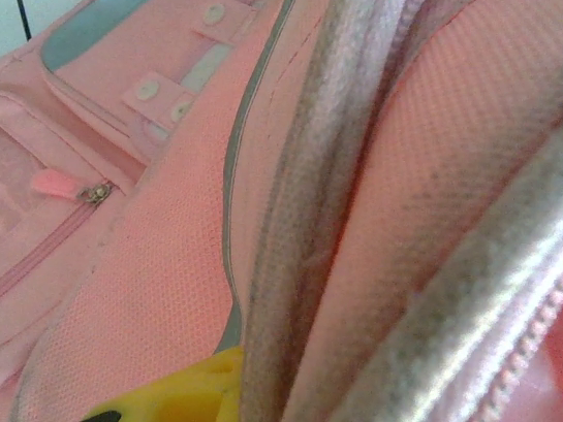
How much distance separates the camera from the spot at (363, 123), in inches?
Approx. 2.6 inches

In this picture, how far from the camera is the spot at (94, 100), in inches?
Approx. 10.5 inches

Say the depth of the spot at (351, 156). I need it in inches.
Approx. 2.6 inches

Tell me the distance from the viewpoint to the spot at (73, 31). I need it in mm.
Approx. 306 millimeters

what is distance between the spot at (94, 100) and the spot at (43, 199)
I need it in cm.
Approx. 7.4 centimeters

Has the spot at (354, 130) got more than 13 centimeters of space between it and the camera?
No

